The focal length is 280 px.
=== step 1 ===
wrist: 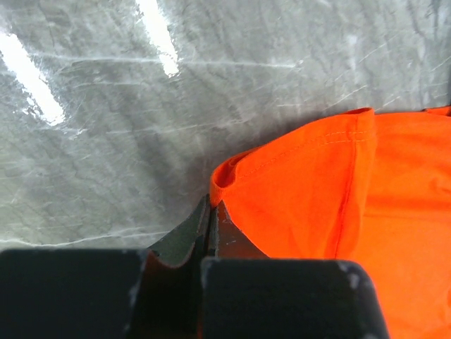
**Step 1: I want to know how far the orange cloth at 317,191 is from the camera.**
19.8 centimetres

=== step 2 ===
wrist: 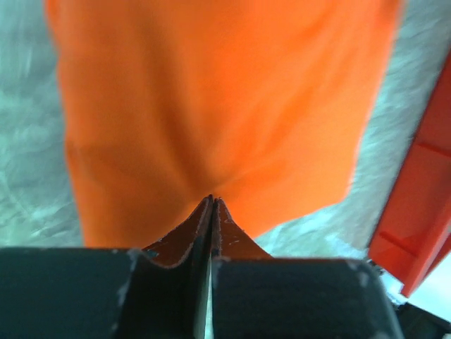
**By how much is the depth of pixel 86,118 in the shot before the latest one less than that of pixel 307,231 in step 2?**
13.8 centimetres

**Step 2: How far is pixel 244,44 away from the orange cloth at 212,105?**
3.4 centimetres

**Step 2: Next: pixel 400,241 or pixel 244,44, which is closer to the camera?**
pixel 244,44

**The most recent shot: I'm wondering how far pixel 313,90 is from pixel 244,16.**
7.3 centimetres

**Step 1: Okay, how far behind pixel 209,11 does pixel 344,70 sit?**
3.9 centimetres

